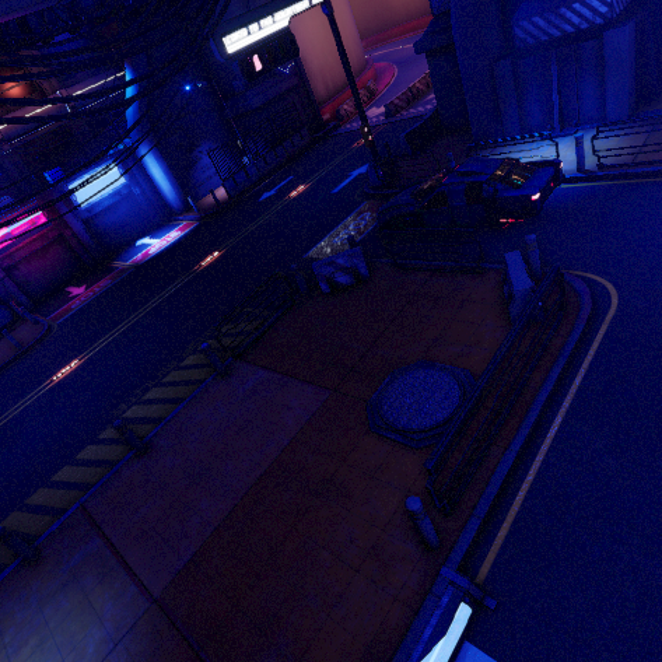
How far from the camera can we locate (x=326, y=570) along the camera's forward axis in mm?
6729

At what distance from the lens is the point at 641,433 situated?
6836 millimetres

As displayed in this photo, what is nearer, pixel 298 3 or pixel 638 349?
pixel 638 349

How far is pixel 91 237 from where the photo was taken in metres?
27.2

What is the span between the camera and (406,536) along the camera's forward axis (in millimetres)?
6691

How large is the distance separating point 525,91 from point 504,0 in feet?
11.2

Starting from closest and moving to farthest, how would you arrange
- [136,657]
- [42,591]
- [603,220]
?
[136,657] < [42,591] < [603,220]

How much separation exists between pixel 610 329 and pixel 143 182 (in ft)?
91.8

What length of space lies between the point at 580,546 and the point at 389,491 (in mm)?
2700

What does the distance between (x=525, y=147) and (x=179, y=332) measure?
1388 centimetres

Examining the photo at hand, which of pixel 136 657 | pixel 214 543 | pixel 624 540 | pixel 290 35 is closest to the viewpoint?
pixel 624 540

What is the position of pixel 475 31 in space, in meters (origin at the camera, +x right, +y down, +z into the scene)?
(4.90, -10.25, 15.48)

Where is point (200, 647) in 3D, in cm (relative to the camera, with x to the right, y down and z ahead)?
(-192, 463, 651)

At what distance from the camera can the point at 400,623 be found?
583 cm

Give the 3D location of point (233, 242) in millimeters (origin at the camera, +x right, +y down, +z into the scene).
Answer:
(-4627, -4126, 20826)

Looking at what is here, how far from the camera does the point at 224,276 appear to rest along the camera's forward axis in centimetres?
1796

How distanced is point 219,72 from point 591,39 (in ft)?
72.0

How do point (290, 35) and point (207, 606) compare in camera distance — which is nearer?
point (207, 606)

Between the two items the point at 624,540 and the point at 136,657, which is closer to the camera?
the point at 624,540

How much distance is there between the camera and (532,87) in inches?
619

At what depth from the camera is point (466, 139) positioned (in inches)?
754

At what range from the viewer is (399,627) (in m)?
5.79

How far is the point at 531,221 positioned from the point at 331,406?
7.84 m
